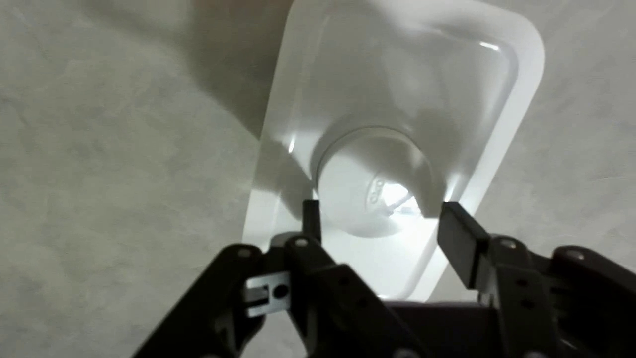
Operator: Do you have the lid in sight? (Y/N)
Robot: Y
